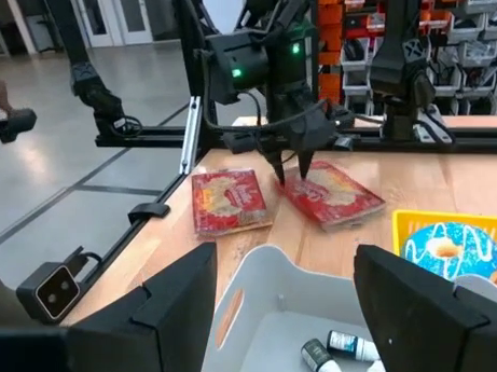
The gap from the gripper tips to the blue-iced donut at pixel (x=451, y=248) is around 0.27 m.
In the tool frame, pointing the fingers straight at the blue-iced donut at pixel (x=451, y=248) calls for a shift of 0.17 m to the right and 0.10 m down.
